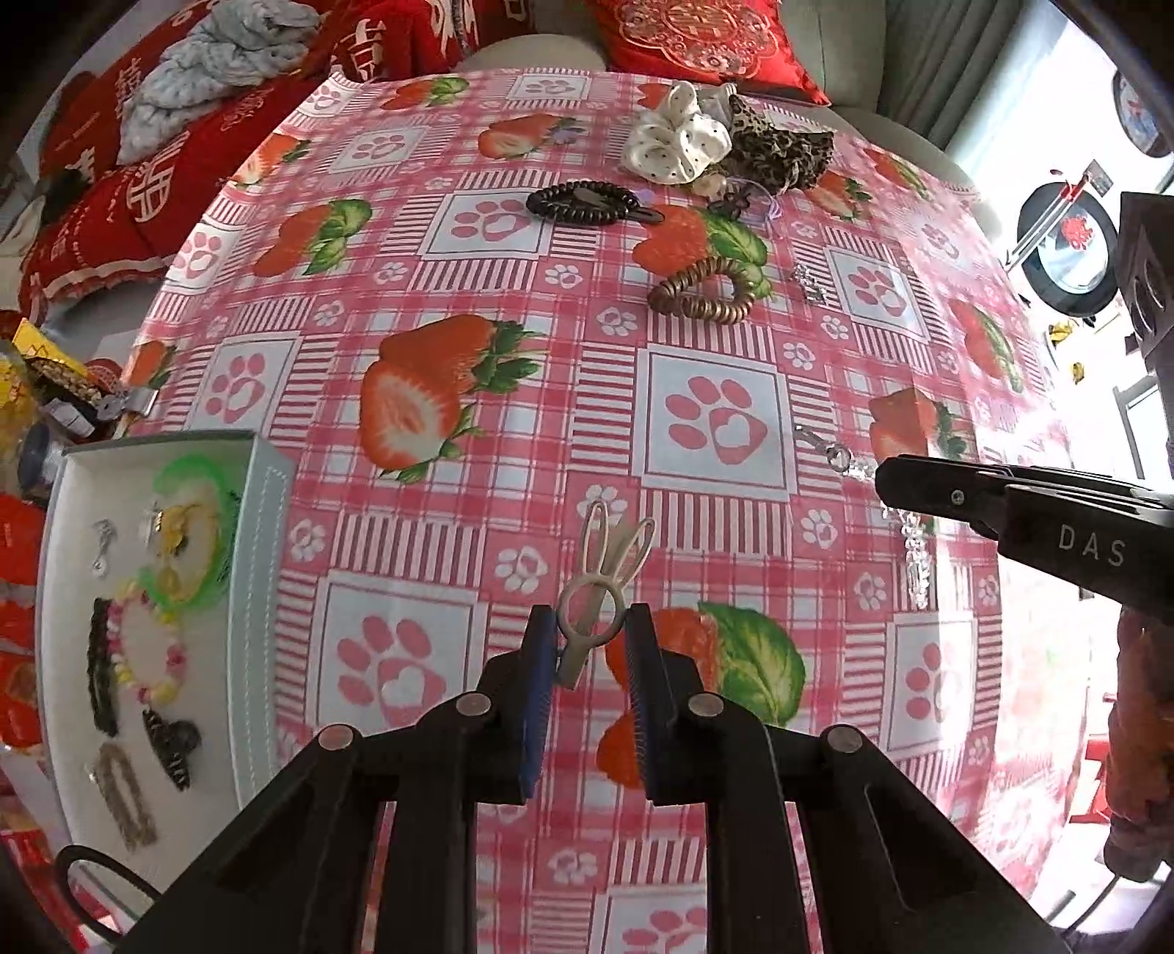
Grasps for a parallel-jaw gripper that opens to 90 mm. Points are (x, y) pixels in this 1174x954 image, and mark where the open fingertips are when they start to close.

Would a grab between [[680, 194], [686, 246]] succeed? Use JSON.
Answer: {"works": false, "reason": "misses"}

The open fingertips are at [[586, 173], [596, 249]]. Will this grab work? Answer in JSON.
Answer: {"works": true}

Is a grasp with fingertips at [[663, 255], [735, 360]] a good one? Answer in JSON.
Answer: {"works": true}

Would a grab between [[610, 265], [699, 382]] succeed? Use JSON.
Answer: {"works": false, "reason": "slips"}

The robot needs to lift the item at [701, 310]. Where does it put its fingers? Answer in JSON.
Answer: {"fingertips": [[671, 264], [737, 345]]}

